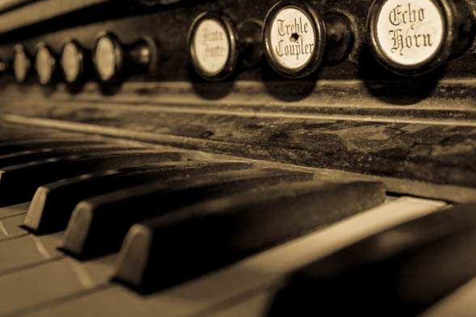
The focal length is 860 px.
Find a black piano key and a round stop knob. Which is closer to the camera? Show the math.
Black piano key: at (233, 229), depth ≈ 21.2 cm
Round stop knob: at (418, 27), depth ≈ 26.0 cm
Compare the depths: 21.2 < 26.0
Answer: black piano key
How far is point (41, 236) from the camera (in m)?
0.248
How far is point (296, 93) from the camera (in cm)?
31.0
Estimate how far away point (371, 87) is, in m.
0.284
